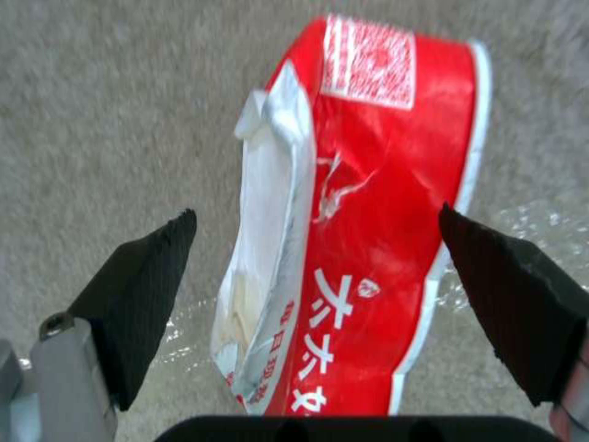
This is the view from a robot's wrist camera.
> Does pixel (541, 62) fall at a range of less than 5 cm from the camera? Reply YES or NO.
NO
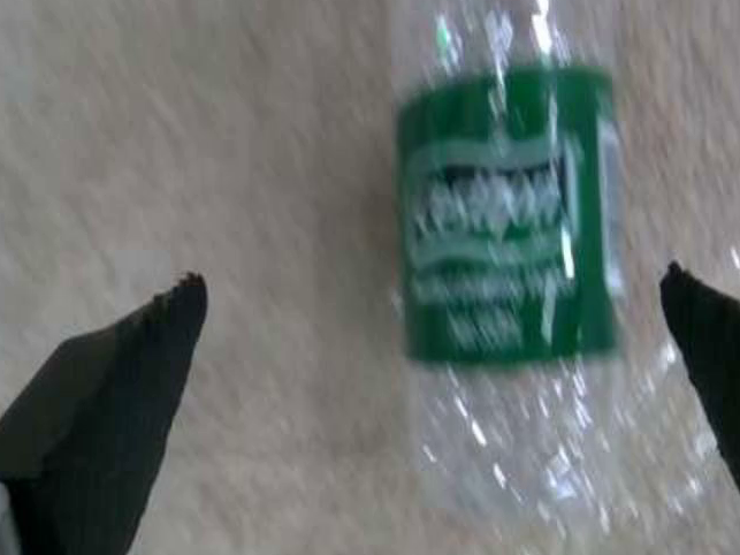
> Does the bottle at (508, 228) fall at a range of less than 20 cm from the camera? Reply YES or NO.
YES
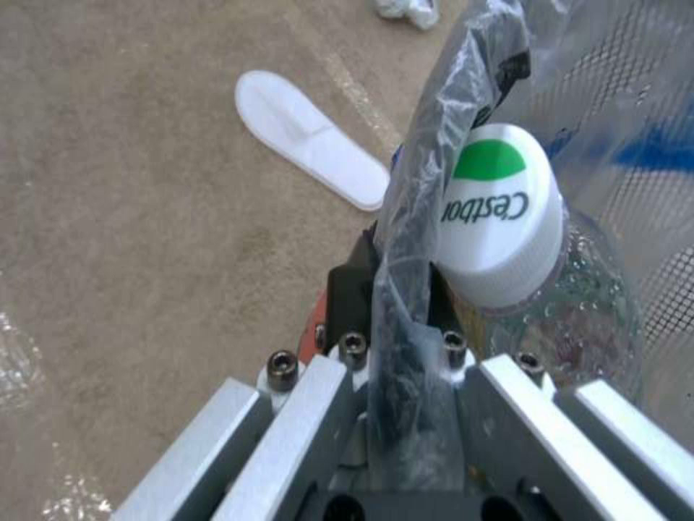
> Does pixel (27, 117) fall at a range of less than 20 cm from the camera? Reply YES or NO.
NO
